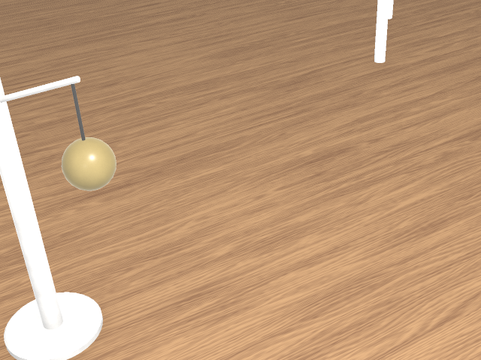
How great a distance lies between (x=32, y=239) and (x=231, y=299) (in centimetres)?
28.9

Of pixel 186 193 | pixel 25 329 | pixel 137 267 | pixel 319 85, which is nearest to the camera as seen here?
pixel 25 329

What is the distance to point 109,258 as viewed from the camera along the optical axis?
1.001 metres

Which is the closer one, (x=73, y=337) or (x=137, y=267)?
(x=73, y=337)

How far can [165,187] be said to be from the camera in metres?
1.175

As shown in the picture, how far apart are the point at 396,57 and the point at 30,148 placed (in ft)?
3.139

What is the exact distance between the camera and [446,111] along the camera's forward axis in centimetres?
139.2

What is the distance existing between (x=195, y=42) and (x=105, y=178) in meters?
1.275

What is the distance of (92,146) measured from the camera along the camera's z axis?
0.657m

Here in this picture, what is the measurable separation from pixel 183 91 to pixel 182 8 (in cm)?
72.8

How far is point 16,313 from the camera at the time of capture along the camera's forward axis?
880mm

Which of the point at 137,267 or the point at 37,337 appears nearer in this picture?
the point at 37,337

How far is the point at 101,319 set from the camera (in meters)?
0.866

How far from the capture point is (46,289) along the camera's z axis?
0.819 meters

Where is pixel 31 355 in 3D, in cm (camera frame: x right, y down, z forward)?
(-26.6, 22.4, 81.1)

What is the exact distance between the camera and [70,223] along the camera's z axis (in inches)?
42.89

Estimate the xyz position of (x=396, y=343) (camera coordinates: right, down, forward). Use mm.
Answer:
(200, 209, 817)
